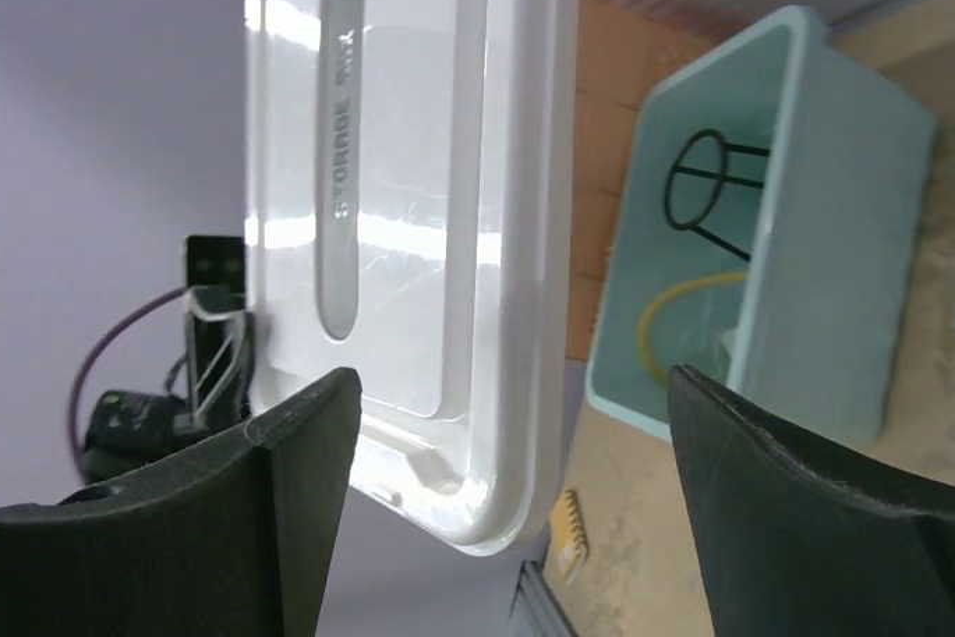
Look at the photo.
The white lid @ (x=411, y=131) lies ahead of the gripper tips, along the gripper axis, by 9.3 centimetres.
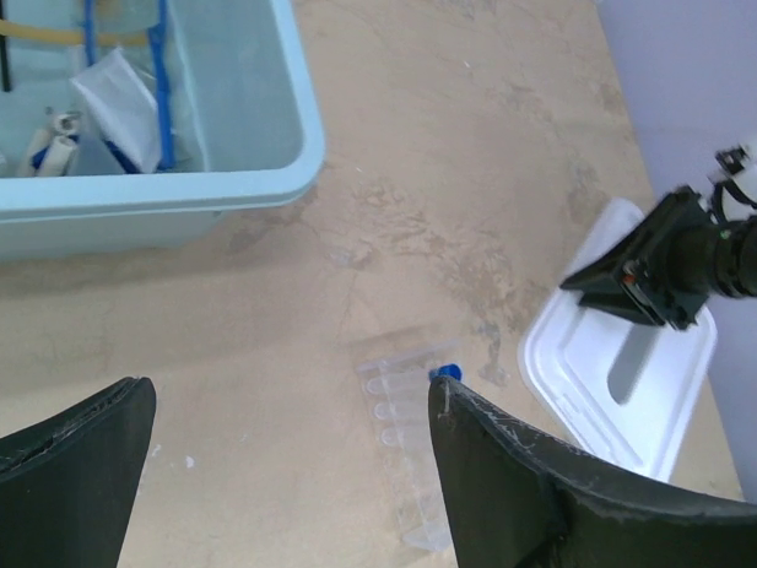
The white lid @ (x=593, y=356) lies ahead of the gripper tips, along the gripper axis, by 21.7 centimetres.
